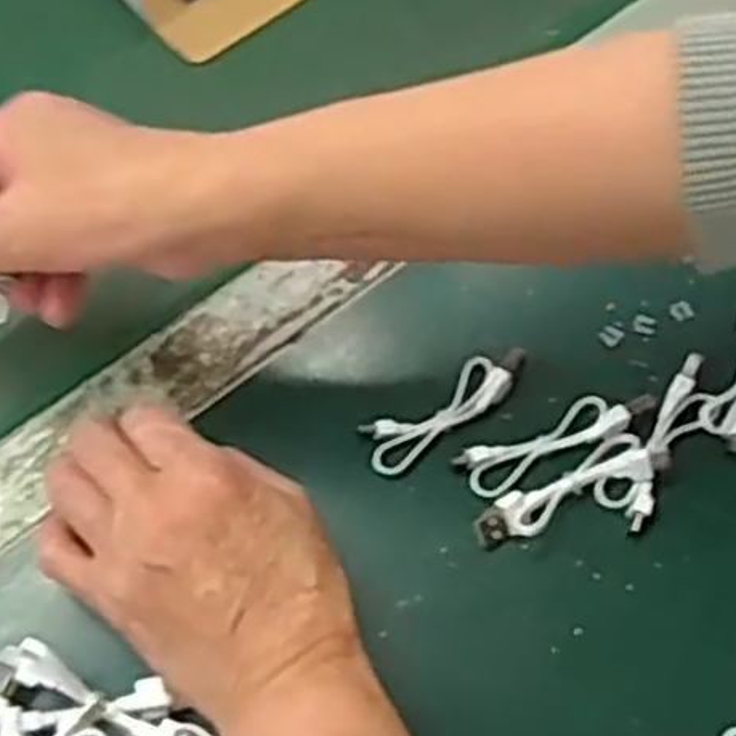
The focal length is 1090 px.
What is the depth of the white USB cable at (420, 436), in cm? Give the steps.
Opposite edges: (370, 458), (524, 358)
True span ≈ 7.4 cm
Span in the image = √((524 - 370)² + (458 - 358)²) = 184 px
Distance = focal length · true span / span in the image = 1090 · 7.4 / 184 = 43.8 cm
